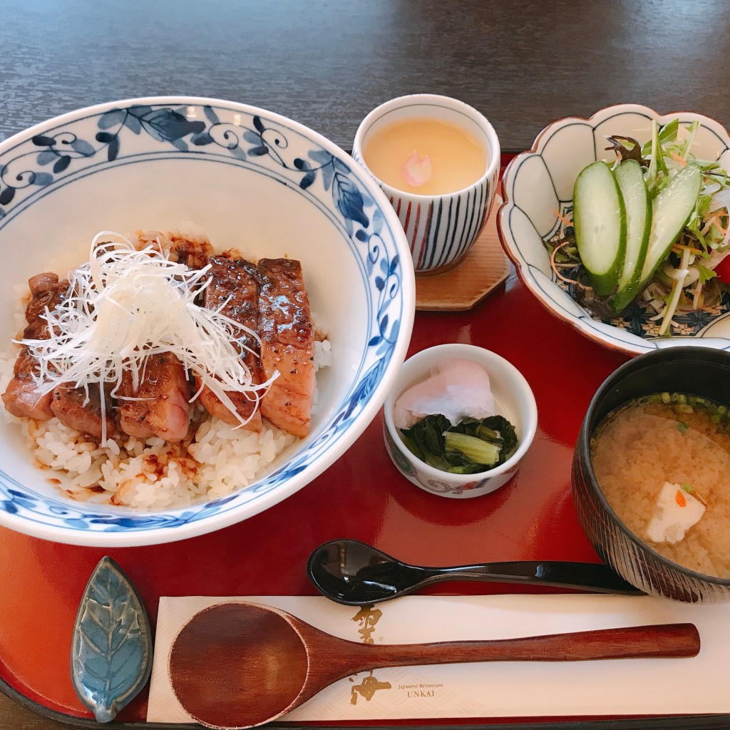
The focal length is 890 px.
Estimate the distance between the camera and the striped ceramic cup near (446, 211). A rough figure will do. Tell me briefly.
I'd estimate 0.37m.

Which is the more faraway one, the cucumber slice near (633, 232) or the black plastic spoon near (397, 577)? Tell me briefly.
The cucumber slice is the farther one.

Tell me the distance from the viewpoint to the leaf-shaped chopstick rest near (110, 643). A rough figure will do. Tell me briefly.
That's 0.31m.

The shredded white leek garnish near (140, 325) to the black plastic spoon near (397, 577), how far? A rough figure will do. Tell me briefly.
They're about 0.14m apart.

Which of the surface at (538, 177) and the surface at (421, 442) is at the greater distance from the camera? Tell me briefly.
the surface at (538, 177)

i need the depth for the shredded white leek garnish near (140, 325)
A rough figure will do. Tell me briefly.
Its depth is about 0.34m.

